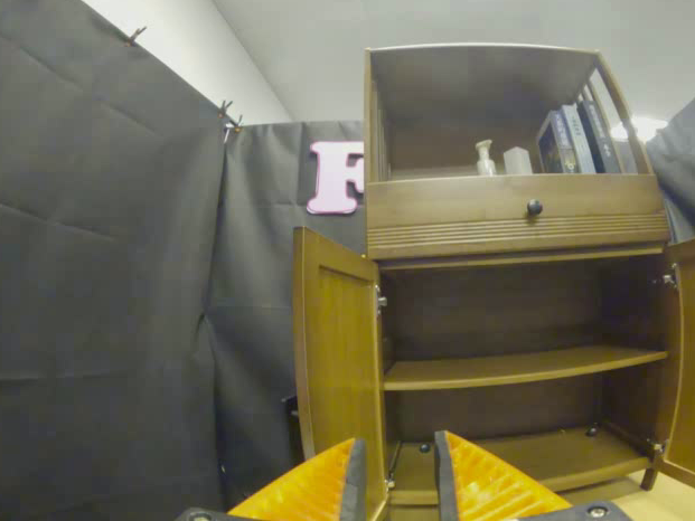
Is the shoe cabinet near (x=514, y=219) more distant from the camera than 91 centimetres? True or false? False.
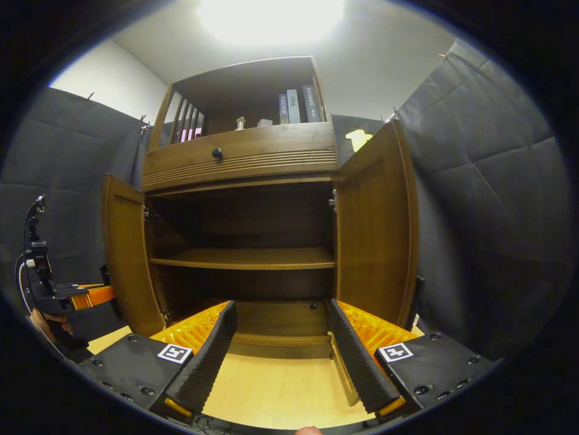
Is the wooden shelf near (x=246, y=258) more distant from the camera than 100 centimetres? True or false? False.
